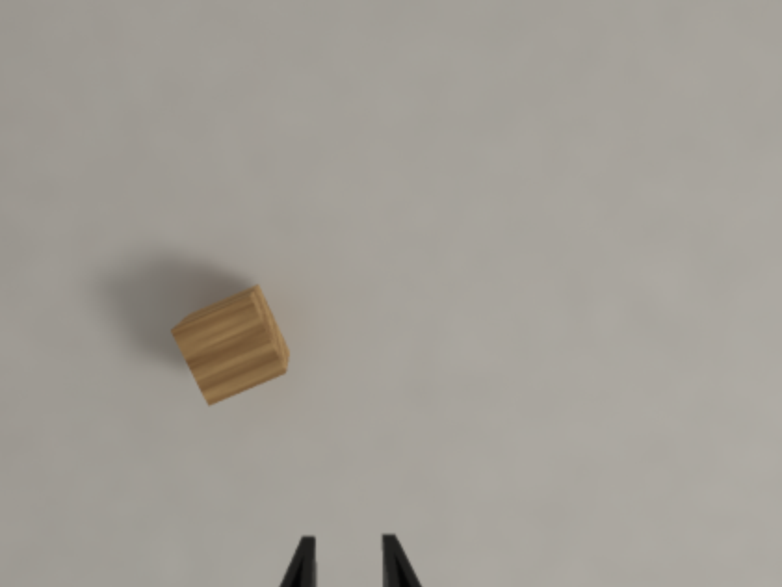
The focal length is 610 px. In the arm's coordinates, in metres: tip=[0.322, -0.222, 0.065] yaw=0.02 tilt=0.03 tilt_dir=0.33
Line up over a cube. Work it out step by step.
Cube: pixel (233, 344)
Where the gripper would land: (334, 377)
Gap right in the image ≈ -0.038 m
Gap up in the image ≈ 0.024 m
Image right, in the arm's axes = (cos(yaw), sin(yaw)) = (cos(0.02), sin(0.02)) = (1.000, 0.020)
Image up, in the arm's axes = (-sin(yaw), cos(yaw)) = (-0.020, 1.000)
Move = gap right × image right + gap up × image up = -0.038 × (1.000, 0.020) + 0.024 × (-0.020, 1.000) = (-0.038, 0.023) m
Goal = tip + move = (0.322, -0.222) + (-0.038, 0.023) = (0.284, -0.199) m
Length of the move = √((-0.038)² + 0.023²) = 0.044 m
Lined up before the move (within 0.02 m)? 0.044 ≥ 0.02, so no
